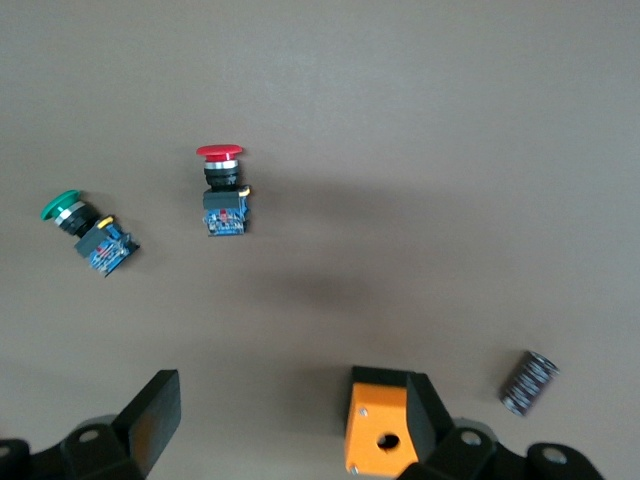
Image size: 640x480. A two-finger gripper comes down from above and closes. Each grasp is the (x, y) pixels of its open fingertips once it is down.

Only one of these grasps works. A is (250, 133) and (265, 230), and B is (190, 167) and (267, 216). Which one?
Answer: B

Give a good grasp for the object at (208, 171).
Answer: [[198, 190], [262, 187]]

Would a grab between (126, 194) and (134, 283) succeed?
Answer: No

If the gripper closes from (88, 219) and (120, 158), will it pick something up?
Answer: No

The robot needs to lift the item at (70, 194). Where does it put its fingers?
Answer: [[72, 250], [103, 193]]

